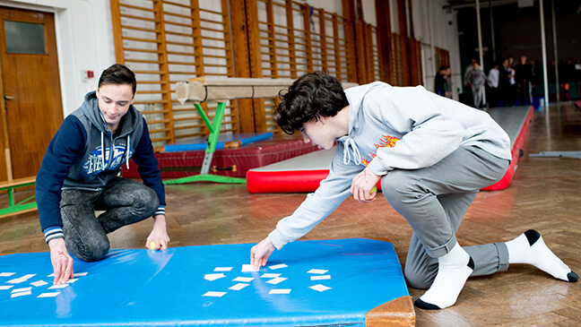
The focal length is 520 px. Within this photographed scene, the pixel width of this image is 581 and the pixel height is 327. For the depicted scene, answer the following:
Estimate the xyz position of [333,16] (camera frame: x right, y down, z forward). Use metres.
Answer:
(0.86, -2.91, 10.30)

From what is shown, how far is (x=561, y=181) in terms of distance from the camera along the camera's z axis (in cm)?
368

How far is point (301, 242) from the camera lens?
2227 millimetres

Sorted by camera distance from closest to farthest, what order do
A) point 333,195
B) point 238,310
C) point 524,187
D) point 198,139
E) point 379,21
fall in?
point 238,310 < point 333,195 < point 524,187 < point 198,139 < point 379,21

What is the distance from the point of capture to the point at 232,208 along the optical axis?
3551 millimetres

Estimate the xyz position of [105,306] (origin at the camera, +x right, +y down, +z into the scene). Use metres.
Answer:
(-0.55, 0.43, 1.55)

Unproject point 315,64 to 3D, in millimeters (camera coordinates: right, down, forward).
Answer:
(467, -1869, 9844)

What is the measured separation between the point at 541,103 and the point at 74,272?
49.6 feet

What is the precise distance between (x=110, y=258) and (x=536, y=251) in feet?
5.38

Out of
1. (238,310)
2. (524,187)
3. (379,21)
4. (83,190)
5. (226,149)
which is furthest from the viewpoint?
(379,21)

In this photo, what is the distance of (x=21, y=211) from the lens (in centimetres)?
383

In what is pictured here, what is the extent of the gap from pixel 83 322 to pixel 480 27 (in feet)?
51.8

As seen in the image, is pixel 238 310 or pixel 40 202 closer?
pixel 238 310

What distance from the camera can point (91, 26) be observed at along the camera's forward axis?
5.50 m

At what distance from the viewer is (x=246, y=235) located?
275cm

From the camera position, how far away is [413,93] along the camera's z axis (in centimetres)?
151

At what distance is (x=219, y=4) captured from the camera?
749cm

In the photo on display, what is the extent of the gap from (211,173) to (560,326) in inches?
157

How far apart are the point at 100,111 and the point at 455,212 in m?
1.42

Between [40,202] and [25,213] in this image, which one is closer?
[40,202]

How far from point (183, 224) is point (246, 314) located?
5.97ft

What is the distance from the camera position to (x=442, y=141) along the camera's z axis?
1451mm

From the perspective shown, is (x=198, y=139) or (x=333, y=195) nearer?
(x=333, y=195)
